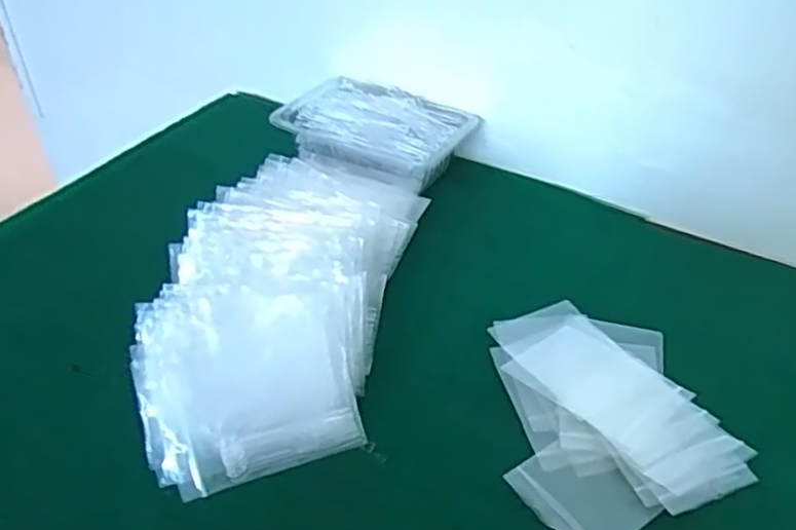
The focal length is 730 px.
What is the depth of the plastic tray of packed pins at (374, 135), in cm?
72.9
